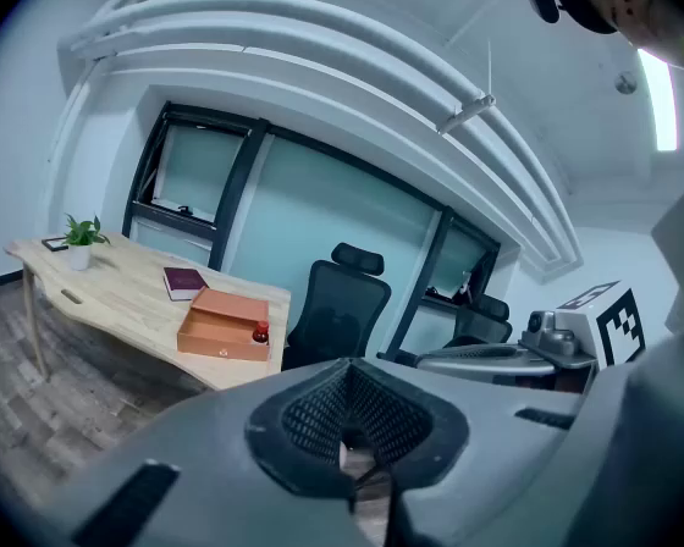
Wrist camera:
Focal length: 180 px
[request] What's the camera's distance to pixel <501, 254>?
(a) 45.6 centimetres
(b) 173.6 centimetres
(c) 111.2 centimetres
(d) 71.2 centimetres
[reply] (b)
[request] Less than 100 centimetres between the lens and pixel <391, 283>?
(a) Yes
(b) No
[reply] (b)
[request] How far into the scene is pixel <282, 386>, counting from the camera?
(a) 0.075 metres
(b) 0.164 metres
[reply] (a)
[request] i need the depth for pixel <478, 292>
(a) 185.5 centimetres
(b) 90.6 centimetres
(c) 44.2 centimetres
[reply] (a)
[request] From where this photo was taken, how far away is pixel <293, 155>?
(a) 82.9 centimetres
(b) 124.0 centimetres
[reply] (b)
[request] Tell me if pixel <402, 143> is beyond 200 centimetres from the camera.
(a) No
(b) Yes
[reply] (a)
